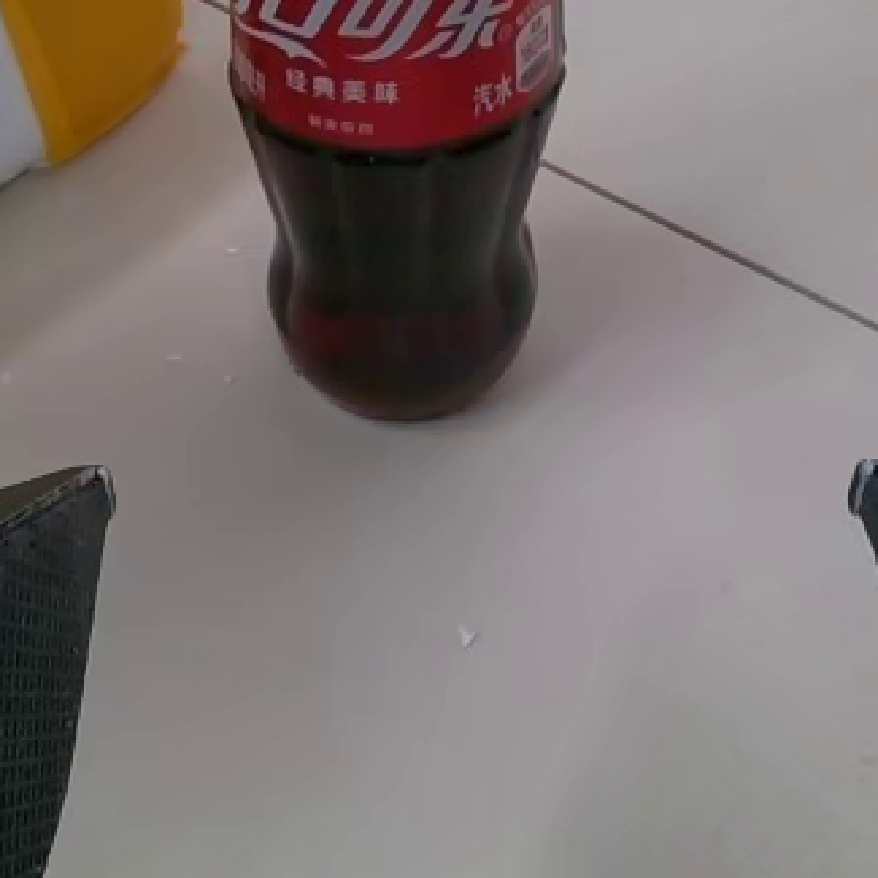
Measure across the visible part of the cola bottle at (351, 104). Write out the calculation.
Physical size ≈ 5.2 cm
Edge pixels: (239, 107), (555, 99)
Apparent size = sqrt((555 - 239)^2 + (107 - 99)^2) = 316 px
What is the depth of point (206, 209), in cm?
28.3
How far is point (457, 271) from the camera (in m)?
0.198
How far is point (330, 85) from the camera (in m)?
0.162
